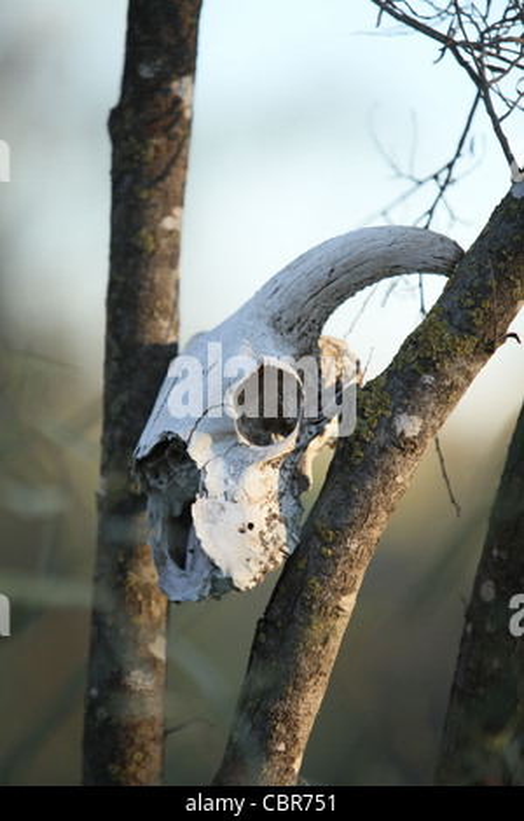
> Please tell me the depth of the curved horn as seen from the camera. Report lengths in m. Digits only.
0.722
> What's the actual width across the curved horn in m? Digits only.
0.037
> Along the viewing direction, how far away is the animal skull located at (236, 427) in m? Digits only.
0.690
